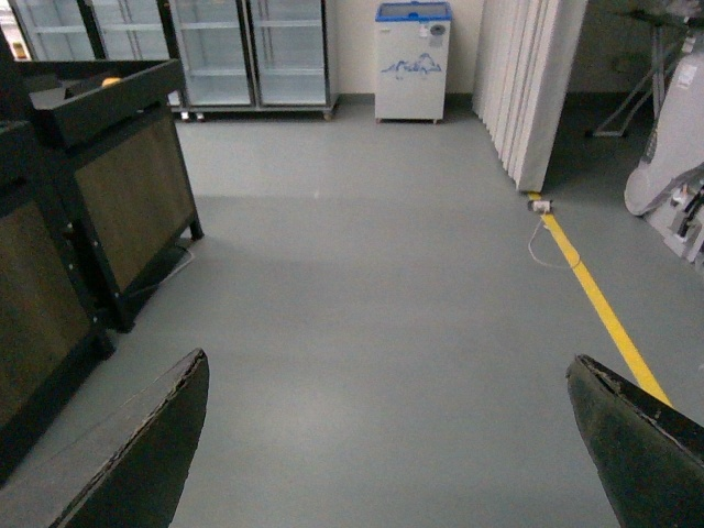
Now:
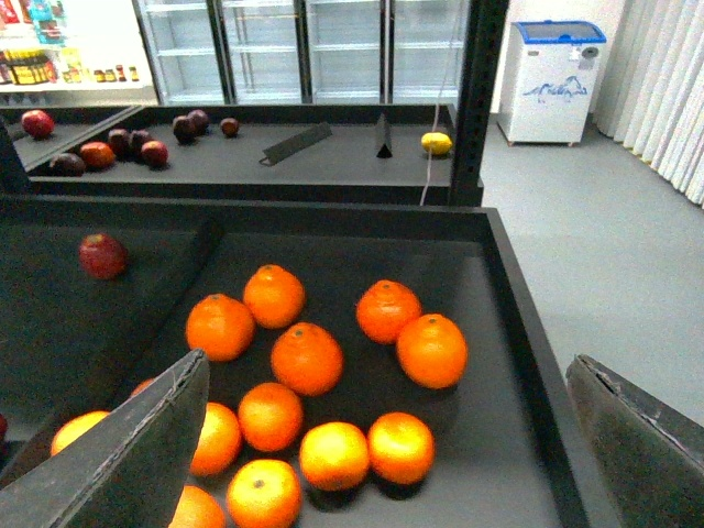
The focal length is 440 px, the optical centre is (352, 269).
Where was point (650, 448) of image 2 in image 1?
on the gripper
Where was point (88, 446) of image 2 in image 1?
on the gripper
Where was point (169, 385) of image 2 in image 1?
on the gripper
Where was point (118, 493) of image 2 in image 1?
on the gripper
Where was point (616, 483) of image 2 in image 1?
on the gripper
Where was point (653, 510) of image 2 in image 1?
on the gripper
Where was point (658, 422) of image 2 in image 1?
on the gripper
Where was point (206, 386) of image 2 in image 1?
on the gripper
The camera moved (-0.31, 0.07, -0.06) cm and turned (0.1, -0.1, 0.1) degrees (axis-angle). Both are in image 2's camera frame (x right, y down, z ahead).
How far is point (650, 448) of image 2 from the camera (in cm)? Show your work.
Same point in image 1: it moves with the camera, so can't triangulate
Depth by eye ~ 7.6 cm
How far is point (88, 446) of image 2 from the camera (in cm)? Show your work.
Same point in image 1: it moves with the camera, so can't triangulate
Depth by eye ~ 6.9 cm
